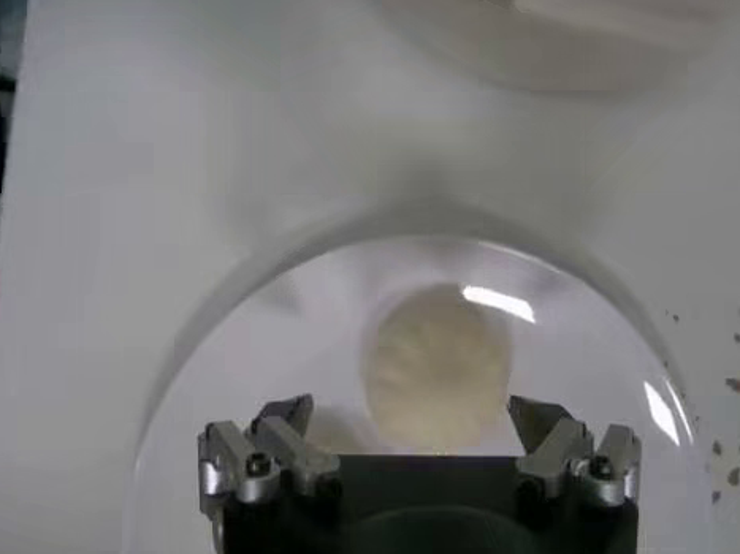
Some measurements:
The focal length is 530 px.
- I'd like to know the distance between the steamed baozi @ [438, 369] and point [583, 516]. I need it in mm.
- roughly 160 millimeters
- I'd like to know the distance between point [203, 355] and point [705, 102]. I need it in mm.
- roughly 346 millimeters
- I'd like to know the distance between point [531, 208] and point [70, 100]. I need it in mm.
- roughly 272 millimeters
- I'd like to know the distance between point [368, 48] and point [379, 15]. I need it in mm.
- roughly 23 millimeters
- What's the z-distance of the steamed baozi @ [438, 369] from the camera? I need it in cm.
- About 29.6 centimeters.
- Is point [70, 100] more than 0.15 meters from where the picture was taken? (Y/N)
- Y
